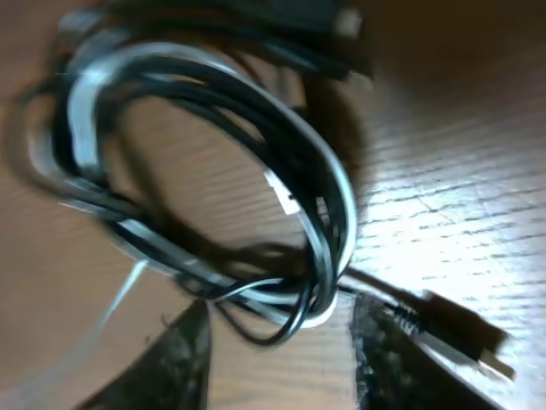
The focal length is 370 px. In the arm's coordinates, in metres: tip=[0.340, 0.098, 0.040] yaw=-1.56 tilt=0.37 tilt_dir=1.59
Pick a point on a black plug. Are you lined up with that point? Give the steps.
Black plug: at (458, 334)
Going straight down, the gripper lands at: (314, 259)
Error right in the picture ≈ 0.053 m
Error up in the picture ≈ -0.032 m
Picture right, in the arm's axes = (cos(yaw), sin(yaw)) = (cos(-1.56), sin(-1.56)) = (0.011, -1.000)
Picture up, in the arm's axes = (-sin(yaw), cos(yaw)) = (1.000, 0.011)
Move = error right * picture right + error up * picture up = 0.053 * (0.011, -1.000) + (-0.032) * (1.000, 0.011) = (-0.031, -0.053) m
Target = tip + move = (0.340, 0.098) + (-0.031, -0.053) = (0.309, 0.045) m
Length of the move = sqrt((-0.031)^2 + (-0.053)^2) = 0.061 m
Lined up (within 0.02 m)? 0.061 >= 0.02, so no
